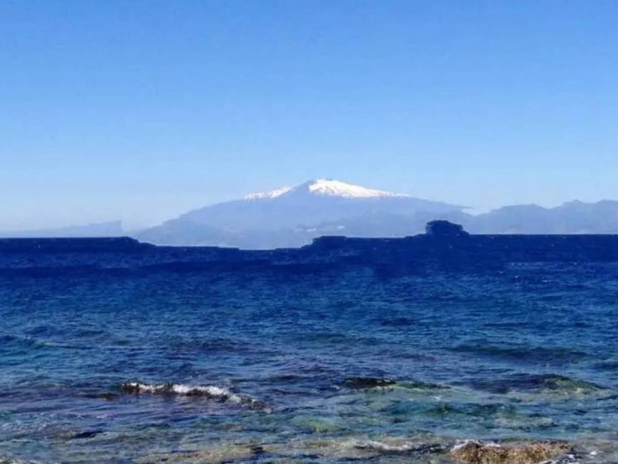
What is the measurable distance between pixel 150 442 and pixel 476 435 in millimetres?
9573

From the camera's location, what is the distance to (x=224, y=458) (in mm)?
21071

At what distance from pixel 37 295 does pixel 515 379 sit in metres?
55.1

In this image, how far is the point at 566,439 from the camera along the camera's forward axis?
22.7 m

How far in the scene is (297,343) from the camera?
42.8 meters

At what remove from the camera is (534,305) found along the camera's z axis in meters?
61.0

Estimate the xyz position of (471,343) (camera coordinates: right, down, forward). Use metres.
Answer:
(8.56, 5.91, 41.47)

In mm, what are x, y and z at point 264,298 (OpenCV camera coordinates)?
(-4015, 5970, 70749)

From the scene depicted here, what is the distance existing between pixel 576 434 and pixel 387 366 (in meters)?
13.0

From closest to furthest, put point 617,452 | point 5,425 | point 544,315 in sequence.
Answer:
point 617,452
point 5,425
point 544,315

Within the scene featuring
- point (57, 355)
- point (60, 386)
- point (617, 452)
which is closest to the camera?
point (617, 452)

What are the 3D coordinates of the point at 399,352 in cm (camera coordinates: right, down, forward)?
(453, 603, 3954)

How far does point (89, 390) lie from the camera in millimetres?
30866

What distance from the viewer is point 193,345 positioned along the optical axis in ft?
140

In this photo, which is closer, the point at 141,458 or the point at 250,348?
the point at 141,458

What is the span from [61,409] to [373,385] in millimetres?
11661

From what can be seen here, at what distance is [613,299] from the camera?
63.1m

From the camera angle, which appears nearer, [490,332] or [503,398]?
[503,398]

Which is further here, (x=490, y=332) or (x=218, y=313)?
(x=218, y=313)

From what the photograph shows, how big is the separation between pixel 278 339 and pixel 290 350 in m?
4.11

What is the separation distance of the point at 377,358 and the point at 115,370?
12.2 m

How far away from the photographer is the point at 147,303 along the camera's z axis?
6703cm

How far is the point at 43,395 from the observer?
98.9 ft
